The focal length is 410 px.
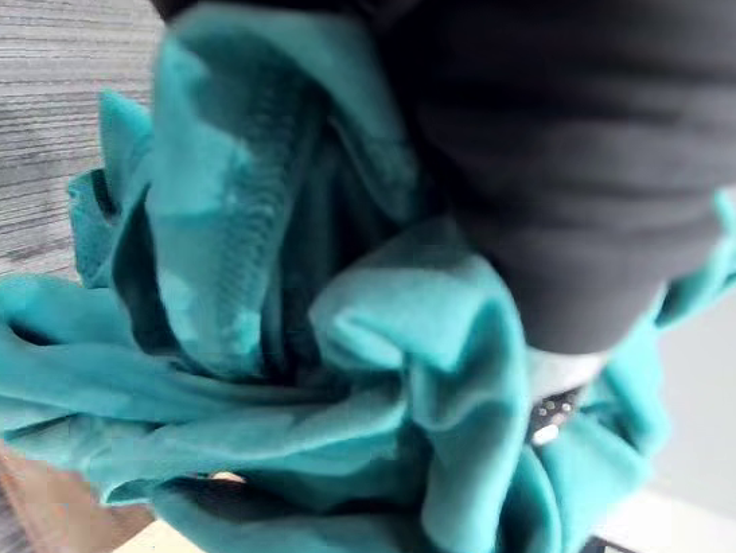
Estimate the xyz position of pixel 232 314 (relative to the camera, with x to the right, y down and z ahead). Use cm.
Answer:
(-2.3, 0.6, 7.0)

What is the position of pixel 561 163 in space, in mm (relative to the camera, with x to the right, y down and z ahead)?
(23, -13, 47)

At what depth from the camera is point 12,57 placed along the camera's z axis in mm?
541

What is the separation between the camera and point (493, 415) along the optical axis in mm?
61

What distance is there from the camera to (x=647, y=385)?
0.079m

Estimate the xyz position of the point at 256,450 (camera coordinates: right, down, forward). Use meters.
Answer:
(-0.020, 0.031, 0.074)

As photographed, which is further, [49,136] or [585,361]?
[49,136]

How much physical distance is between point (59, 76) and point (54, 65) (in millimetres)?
14

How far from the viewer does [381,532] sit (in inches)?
3.10

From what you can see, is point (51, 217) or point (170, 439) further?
point (51, 217)

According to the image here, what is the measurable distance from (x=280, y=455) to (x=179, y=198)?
47 mm

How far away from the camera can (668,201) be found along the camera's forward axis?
49 mm

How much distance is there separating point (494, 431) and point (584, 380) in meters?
0.017

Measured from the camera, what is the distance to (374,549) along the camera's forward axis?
77 millimetres

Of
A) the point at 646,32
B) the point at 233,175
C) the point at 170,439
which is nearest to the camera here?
the point at 646,32

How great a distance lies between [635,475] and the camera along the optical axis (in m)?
0.084

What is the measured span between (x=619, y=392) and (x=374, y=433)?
47 millimetres

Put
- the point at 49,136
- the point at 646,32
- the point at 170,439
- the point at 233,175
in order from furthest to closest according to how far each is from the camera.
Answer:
the point at 49,136
the point at 170,439
the point at 233,175
the point at 646,32

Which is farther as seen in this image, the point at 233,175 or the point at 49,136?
the point at 49,136

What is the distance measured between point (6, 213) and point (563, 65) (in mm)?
708

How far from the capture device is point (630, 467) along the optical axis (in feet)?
0.272

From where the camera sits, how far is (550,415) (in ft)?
0.222
